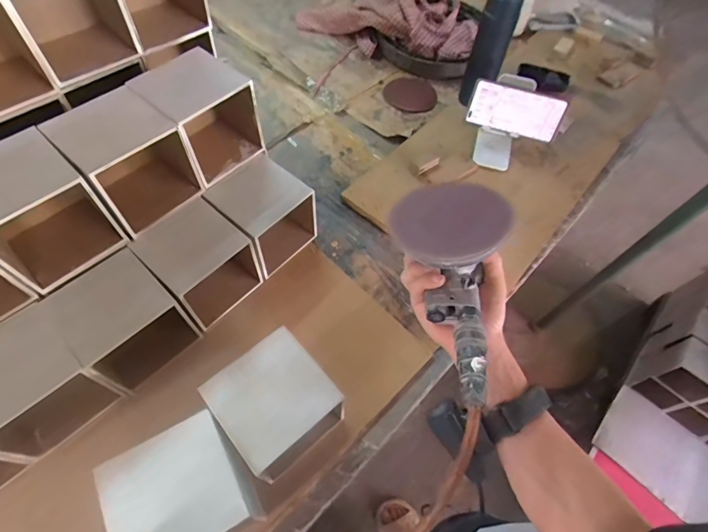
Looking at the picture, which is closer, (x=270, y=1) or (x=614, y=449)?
(x=270, y=1)

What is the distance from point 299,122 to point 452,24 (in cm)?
45.9

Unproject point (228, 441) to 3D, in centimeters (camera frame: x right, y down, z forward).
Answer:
(-12.4, 17.3, 39.5)

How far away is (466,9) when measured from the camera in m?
1.066

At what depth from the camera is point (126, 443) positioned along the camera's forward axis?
53.0 centimetres

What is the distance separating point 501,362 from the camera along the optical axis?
1.265 ft

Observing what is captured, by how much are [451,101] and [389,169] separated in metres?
0.263

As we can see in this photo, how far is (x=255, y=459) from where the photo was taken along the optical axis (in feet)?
1.260

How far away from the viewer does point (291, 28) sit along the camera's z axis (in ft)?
3.302

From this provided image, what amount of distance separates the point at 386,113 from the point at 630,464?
1231mm

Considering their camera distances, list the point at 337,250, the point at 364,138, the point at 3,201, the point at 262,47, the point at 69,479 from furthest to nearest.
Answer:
the point at 262,47 > the point at 364,138 > the point at 337,250 > the point at 69,479 > the point at 3,201

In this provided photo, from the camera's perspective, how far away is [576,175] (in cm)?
92.3

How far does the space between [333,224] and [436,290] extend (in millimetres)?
341

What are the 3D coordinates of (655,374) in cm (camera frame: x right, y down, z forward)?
(91.7, 33.1, 121.6)

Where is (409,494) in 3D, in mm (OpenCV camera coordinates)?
(160, 656, 1149)

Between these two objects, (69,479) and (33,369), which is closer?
(33,369)

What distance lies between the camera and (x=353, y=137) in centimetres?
80.4

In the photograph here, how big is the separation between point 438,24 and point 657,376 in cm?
116.8

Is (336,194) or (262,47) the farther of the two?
(262,47)

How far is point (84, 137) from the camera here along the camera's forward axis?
44.3 cm

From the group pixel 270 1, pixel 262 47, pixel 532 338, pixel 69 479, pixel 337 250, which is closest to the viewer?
pixel 69 479

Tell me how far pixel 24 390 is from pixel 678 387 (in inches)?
59.15

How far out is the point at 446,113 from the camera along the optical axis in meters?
0.859
